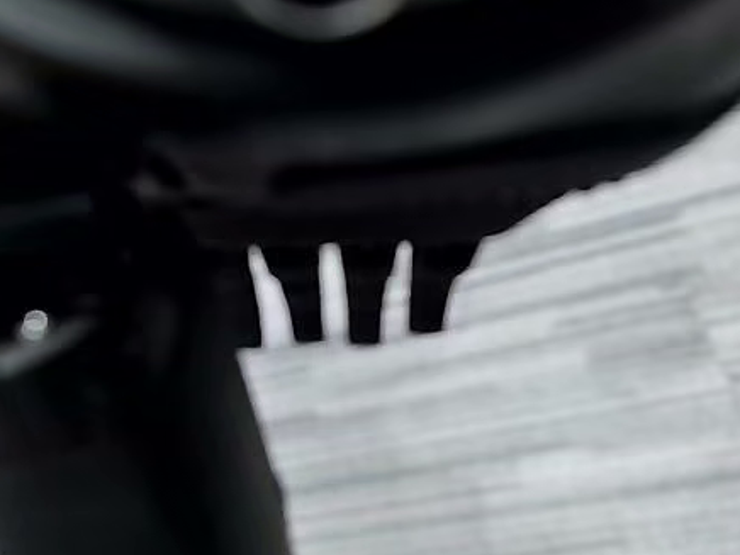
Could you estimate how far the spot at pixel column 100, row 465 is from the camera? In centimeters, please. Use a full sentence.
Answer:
The camera sees the spot at pixel column 100, row 465 at a depth of 6 cm.
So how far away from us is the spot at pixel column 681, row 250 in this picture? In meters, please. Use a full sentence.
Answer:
The distance from the camera to the spot at pixel column 681, row 250 is 0.64 m.
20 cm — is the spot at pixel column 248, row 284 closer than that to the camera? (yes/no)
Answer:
yes
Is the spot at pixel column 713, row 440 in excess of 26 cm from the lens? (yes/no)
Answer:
yes
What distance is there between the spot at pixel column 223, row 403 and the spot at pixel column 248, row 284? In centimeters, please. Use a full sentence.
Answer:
Taking depth into account, the spot at pixel column 223, row 403 and the spot at pixel column 248, row 284 are 6 cm apart.
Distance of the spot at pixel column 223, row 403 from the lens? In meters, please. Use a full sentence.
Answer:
Relative to the camera, the spot at pixel column 223, row 403 sits at a depth of 0.07 m.
